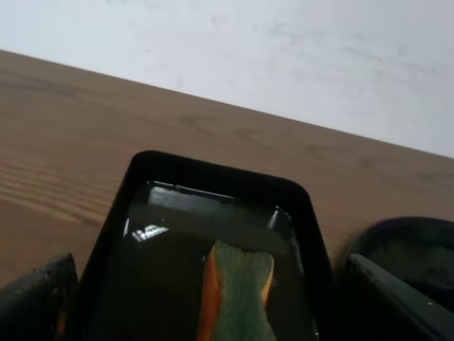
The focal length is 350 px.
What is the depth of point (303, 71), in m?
0.559
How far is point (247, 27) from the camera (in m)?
0.526
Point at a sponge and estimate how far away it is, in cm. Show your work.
Pixel: (237, 288)
Endpoints: (201, 290), (269, 290)
Apparent size = 269 - 201 = 68 px
Actual size: about 5.1 cm
Distance = focal length * actual size / apparent size = 350 * 5.1 / 68 = 26.2 cm
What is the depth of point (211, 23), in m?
0.527
